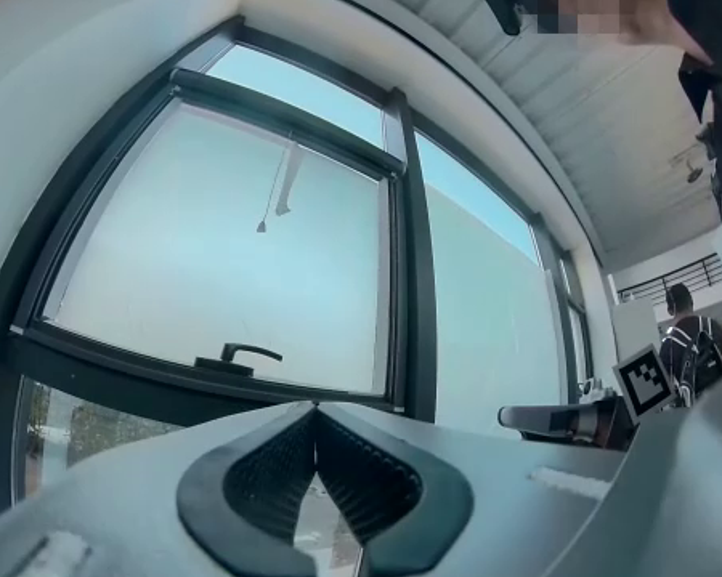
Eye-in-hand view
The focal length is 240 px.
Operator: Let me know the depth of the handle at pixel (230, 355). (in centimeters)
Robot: approx. 42.0 cm
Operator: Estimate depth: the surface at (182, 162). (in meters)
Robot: approx. 0.478 m
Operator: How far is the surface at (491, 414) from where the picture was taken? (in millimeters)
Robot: approx. 901 mm
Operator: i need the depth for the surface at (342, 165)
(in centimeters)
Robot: approx. 80.4 cm
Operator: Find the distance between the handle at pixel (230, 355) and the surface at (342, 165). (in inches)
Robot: approx. 28.2 in
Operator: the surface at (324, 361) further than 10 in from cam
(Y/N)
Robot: Y
